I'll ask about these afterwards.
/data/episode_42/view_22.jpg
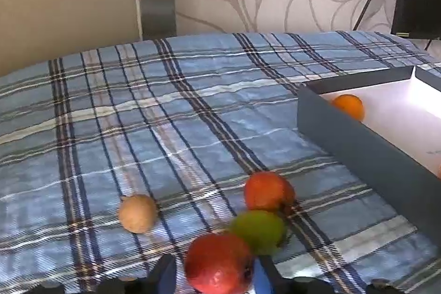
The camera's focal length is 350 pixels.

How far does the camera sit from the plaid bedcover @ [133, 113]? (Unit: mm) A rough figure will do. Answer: Roughly 319 mm
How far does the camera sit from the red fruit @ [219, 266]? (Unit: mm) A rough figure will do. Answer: Roughly 146 mm
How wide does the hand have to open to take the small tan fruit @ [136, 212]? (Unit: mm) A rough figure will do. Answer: Roughly 25 mm
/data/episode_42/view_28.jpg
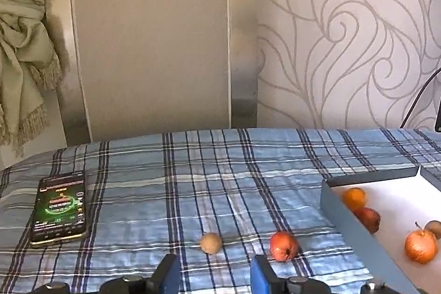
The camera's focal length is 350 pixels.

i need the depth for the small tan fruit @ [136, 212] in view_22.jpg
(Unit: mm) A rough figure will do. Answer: Roughly 200 mm
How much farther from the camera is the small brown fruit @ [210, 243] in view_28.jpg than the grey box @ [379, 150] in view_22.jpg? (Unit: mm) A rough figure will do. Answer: 159 mm
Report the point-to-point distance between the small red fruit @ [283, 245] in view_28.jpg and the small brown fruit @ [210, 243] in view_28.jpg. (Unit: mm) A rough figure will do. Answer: Roughly 79 mm
